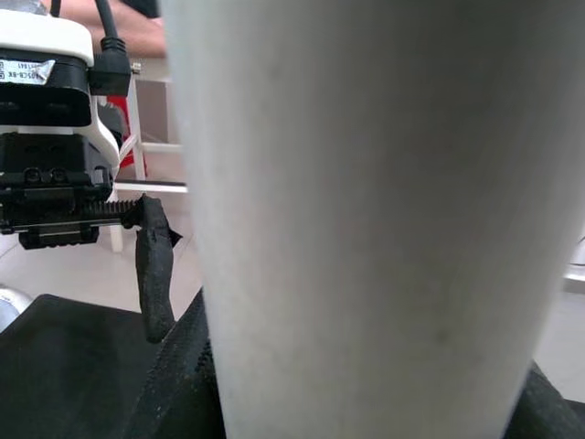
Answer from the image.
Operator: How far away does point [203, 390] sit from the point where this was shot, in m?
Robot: 0.064 metres
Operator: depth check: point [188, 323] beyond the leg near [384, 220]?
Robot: Yes
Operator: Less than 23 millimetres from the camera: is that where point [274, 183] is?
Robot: No
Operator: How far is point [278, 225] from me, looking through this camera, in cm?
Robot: 5.0 centimetres
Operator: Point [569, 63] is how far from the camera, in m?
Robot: 0.039 metres
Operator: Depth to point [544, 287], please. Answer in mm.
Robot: 53 millimetres
